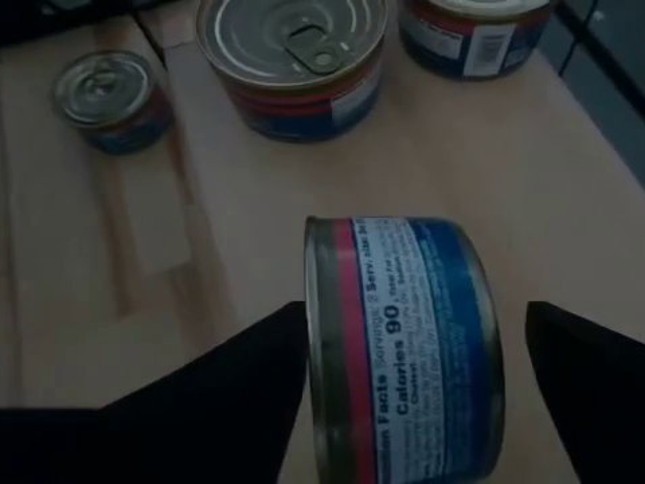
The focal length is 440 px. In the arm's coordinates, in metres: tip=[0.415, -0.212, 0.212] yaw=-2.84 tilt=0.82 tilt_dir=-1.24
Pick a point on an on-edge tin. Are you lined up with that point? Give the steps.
On-edge tin: at (402, 342)
Where the gripper would land if lowered straight down: (423, 318)
Gap right in the picture ≈ -0.006 m
Gap up in the picture ≈ -0.009 m
Picture right, in the arm's axes = (cos(yaw), sin(yaw)) = (cos(-2.84), sin(-2.84)) = (-0.955, -0.297)
Picture up, in the arm's axes = (-sin(yaw), cos(yaw)) = (0.297, -0.955)
Move = gap right · picture right + gap up · picture up = -0.006 · (-0.955, -0.297) + (-0.009) · (0.297, -0.955) = (0.003, 0.010) m
Target = tip + move = (0.415, -0.212) + (0.003, 0.010) = (0.418, -0.202) m
Distance to move = √(0.003² + 0.010²) = 0.010 m
Lined up (within 0.02 m)? 0.010 < 0.02, so yes
